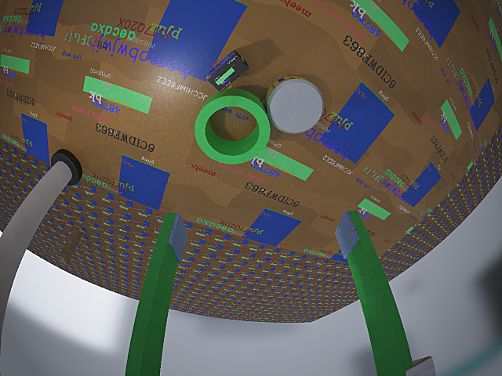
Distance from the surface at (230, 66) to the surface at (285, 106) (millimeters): 103 millimeters
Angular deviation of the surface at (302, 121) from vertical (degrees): 90 deg
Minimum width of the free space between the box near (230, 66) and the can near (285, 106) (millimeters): 50 millimeters
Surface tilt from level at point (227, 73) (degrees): 0 deg
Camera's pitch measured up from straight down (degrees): 40 deg
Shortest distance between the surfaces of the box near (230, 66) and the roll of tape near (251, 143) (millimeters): 12 millimeters
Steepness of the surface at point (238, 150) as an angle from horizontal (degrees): 90 deg
